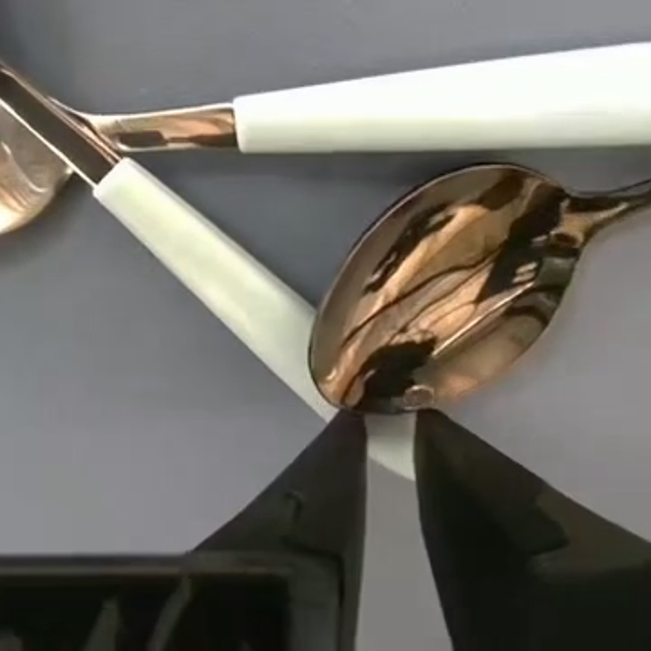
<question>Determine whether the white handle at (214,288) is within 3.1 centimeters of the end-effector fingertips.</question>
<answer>no</answer>
